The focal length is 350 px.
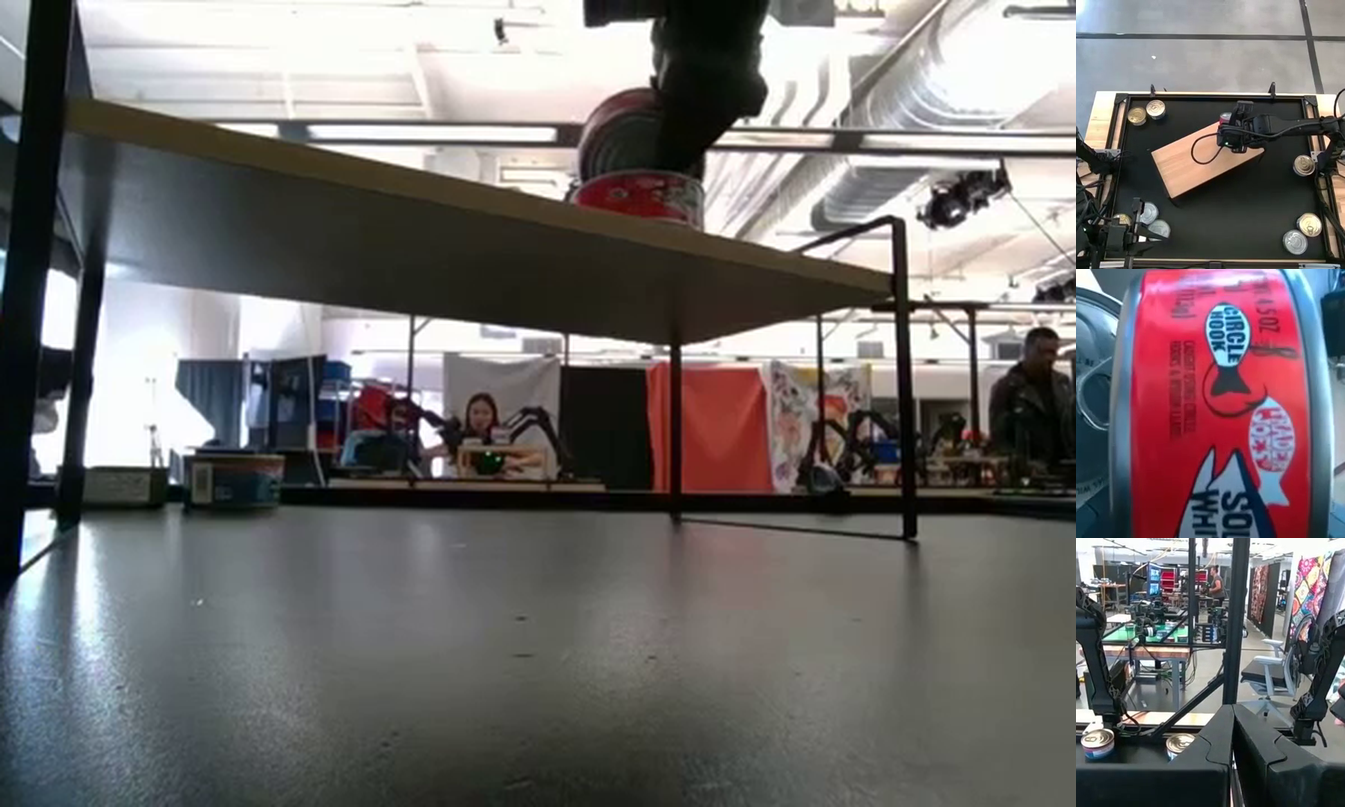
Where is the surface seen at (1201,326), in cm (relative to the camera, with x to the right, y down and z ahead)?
(-0.2, -1.4, 6.6)

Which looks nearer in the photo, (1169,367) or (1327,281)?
(1169,367)

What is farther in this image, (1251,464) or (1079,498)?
(1079,498)

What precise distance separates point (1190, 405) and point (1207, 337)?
14mm

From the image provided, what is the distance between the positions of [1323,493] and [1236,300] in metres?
0.04

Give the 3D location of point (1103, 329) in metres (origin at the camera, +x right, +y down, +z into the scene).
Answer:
(-0.033, -0.023, 0.106)

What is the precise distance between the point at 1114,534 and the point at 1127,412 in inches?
0.84

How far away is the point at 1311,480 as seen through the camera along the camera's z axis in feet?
0.20

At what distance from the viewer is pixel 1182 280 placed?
0.07 metres

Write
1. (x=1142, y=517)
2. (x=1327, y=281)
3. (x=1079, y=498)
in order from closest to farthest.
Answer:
(x=1142, y=517), (x=1079, y=498), (x=1327, y=281)

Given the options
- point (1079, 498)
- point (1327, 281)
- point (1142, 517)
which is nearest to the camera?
point (1142, 517)

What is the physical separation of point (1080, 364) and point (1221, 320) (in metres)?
0.05

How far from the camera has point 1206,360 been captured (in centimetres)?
6.3

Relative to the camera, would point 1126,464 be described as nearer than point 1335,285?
Yes

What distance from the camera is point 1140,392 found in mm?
60

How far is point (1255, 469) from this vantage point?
60 millimetres

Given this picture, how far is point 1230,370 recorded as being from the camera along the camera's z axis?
0.06 m

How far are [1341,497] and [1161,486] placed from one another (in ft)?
10.67

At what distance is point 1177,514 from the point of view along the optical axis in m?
0.06

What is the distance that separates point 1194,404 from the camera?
60 mm

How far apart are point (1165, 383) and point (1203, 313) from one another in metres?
0.02

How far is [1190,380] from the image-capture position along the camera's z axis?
6.2 centimetres

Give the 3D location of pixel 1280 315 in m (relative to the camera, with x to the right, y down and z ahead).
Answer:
(0.013, -0.016, 0.068)
